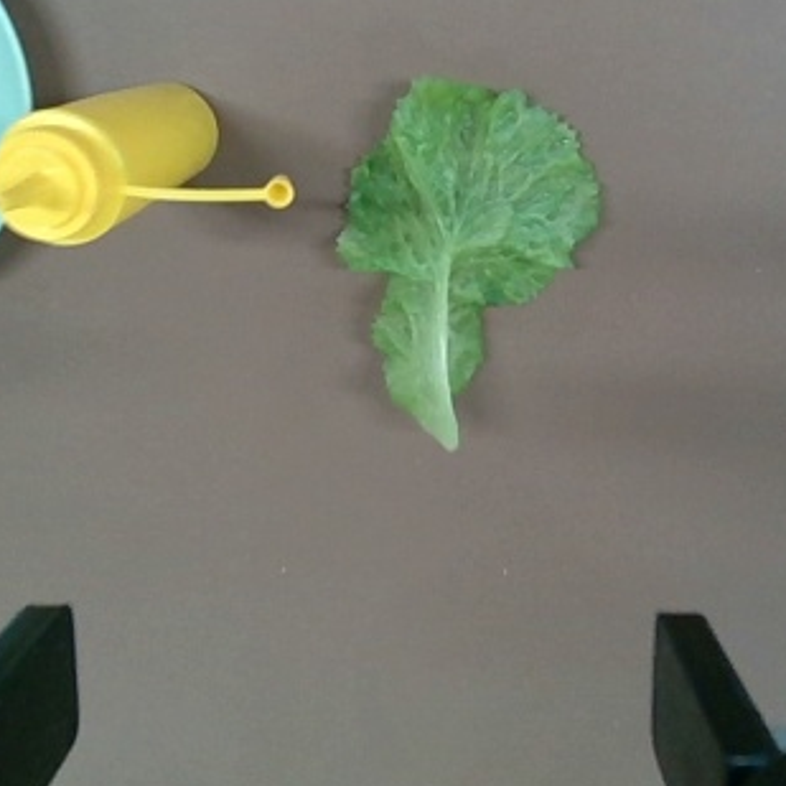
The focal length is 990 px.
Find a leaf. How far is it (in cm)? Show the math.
Position in the image: (474, 202)
Edges: (380, 348), (534, 105)
Size in the image = sqrt((534 - 380)^2 + (348 - 105)^2) = 288 px
Actual size: about 13.9 cm
Depth = focal length * actual size / size in the image = 990 * 13.9 / 288 = 47.8 cm
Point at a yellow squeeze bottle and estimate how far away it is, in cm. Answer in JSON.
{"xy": [80, 164], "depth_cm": 32.9}
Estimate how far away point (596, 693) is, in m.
0.556
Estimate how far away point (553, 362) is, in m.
0.503
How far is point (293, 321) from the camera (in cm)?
50.0
